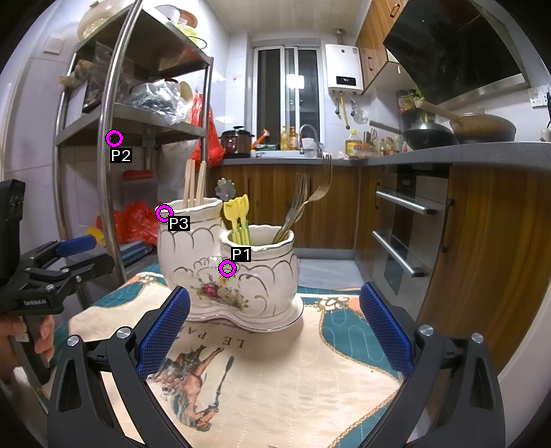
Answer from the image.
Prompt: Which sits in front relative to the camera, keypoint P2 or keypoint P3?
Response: Keypoint P3.

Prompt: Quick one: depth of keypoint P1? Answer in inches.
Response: 8.4 inches.

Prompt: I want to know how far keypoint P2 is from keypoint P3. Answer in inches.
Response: 32.5 inches.

